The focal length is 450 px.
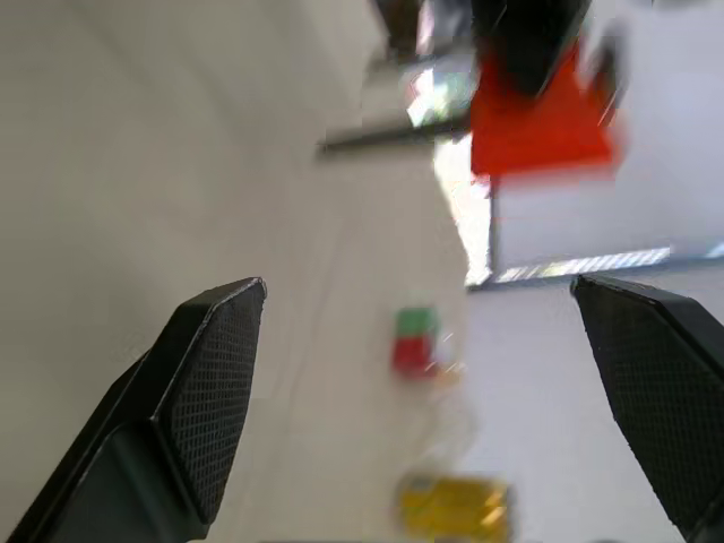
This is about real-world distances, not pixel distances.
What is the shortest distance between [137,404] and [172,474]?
1.2 cm

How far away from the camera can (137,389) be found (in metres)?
0.060

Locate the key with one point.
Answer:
(390,136)

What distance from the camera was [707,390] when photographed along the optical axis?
0.061m

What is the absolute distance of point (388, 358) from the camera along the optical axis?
15.82 inches

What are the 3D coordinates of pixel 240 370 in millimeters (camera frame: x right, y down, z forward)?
(-22, 19, 84)

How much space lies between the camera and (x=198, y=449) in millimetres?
66

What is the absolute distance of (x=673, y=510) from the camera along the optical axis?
2.67 inches

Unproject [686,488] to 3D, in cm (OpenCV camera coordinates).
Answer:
(4.9, 3.2, 6.5)

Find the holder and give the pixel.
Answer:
(537, 119)

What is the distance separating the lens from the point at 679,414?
0.066m

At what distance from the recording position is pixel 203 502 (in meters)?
0.066

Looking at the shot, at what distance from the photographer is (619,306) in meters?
0.084

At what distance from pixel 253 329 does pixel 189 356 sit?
3.4cm

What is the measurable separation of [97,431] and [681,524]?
0.085m

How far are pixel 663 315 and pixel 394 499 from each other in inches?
13.48
